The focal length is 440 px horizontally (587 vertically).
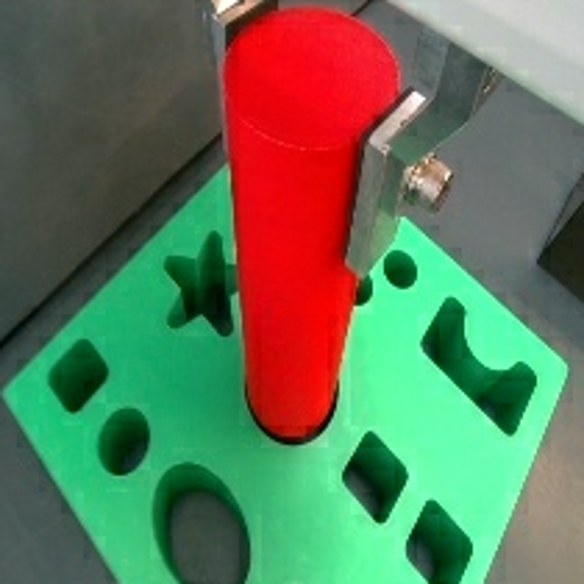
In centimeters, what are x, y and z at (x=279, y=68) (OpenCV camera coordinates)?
(-0.4, -4.7, 12.0)

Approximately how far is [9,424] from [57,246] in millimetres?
95

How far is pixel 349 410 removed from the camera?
0.788ft

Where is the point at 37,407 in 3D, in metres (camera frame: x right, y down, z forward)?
(-0.134, 0.046, 0.224)

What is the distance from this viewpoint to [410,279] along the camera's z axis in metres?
0.288

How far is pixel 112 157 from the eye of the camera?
0.322 m

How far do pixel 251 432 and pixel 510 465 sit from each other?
0.138 metres

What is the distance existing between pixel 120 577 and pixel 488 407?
233 mm

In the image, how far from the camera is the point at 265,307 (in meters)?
0.155

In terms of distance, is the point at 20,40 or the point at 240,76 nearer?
the point at 240,76

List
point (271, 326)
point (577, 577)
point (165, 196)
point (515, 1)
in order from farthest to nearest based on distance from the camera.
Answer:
point (165, 196) → point (577, 577) → point (271, 326) → point (515, 1)

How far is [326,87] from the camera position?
0.117 meters

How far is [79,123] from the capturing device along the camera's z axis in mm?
303

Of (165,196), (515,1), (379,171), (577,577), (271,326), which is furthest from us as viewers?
(165,196)

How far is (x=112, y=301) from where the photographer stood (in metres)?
0.251

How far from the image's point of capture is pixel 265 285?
0.147 m

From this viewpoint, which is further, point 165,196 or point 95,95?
point 165,196

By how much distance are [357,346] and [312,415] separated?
54mm

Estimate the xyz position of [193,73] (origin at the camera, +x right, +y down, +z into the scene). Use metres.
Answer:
(-0.082, -0.136, 0.353)

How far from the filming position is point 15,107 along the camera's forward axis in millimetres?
274

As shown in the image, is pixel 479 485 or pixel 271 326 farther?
pixel 479 485

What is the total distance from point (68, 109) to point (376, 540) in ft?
0.933

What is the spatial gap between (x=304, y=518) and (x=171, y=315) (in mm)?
113
